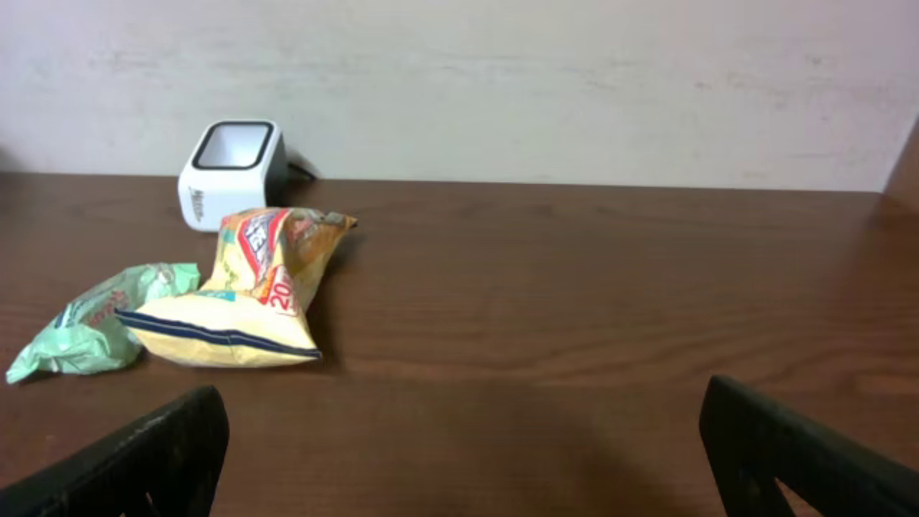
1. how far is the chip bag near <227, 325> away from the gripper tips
around 0.240 metres
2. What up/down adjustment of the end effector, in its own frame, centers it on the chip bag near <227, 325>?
down 0.088 metres
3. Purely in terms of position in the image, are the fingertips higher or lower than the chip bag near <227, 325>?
lower
